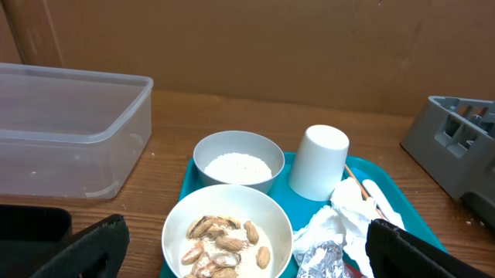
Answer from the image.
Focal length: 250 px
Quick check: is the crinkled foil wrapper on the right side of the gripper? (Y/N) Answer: Y
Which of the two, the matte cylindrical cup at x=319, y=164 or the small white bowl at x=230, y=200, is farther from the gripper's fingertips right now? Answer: the matte cylindrical cup
